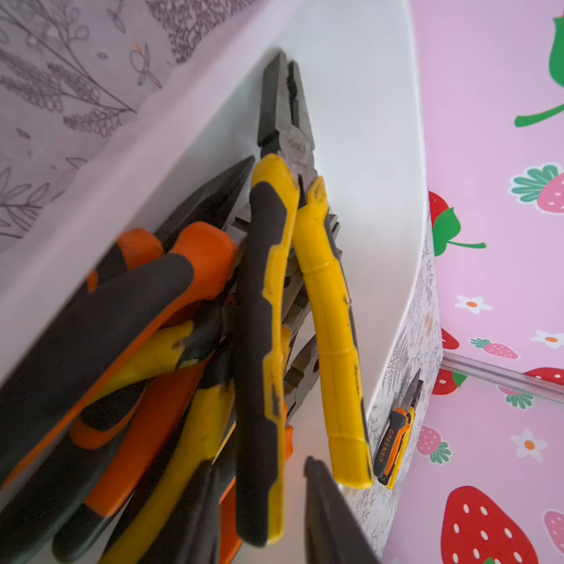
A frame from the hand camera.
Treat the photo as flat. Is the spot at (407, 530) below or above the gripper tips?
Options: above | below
below
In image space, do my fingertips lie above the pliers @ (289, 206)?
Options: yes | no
no
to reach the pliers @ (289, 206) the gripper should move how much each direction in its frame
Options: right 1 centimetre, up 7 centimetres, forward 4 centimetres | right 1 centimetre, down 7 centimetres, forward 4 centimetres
right 1 centimetre, up 7 centimetres, forward 4 centimetres
